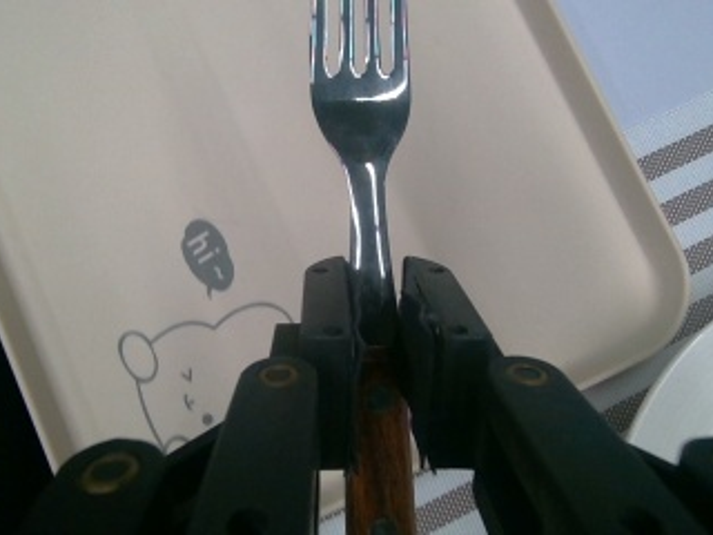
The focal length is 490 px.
front-most of the fork at x=362, y=123, the surface at x=83, y=319:
the fork at x=362, y=123
the surface at x=47, y=179 vs the surface at x=613, y=47 nearer camera:
the surface at x=47, y=179
lens-to-surface at x=266, y=290 distance:
206 mm
true distance the fork at x=362, y=123 to the surface at x=560, y=230:
153 mm
depth at the surface at x=141, y=373:
198 mm
distance from camera to the surface at x=186, y=43:
213 mm
